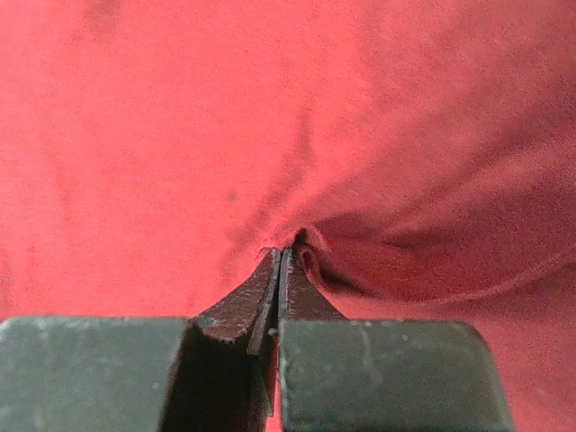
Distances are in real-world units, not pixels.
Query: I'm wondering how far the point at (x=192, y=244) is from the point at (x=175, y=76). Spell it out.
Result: nine centimetres
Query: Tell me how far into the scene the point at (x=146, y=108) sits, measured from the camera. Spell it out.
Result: nineteen centimetres
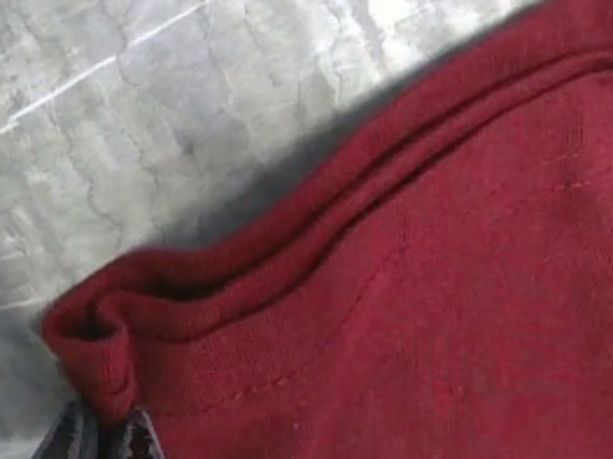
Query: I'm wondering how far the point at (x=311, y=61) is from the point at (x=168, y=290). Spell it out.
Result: four centimetres
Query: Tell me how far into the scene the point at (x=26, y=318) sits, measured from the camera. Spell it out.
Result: fourteen centimetres
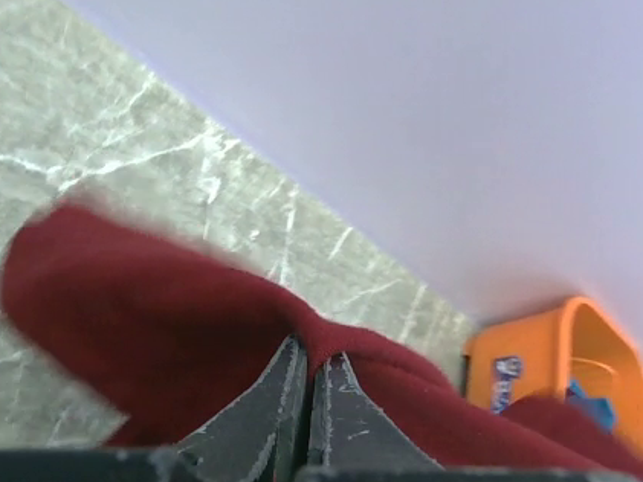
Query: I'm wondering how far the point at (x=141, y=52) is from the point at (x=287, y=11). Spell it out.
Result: sixteen centimetres
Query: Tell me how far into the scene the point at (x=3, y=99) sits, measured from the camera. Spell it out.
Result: forty-eight centimetres
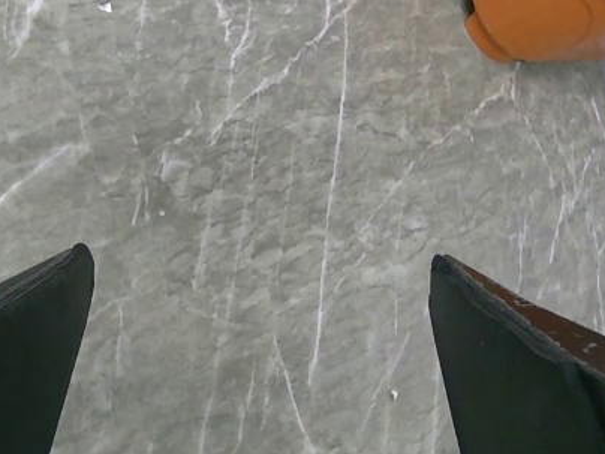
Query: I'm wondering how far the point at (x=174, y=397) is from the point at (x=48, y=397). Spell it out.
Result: thirty centimetres
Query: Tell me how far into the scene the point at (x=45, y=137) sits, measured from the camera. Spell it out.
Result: thirty-nine centimetres
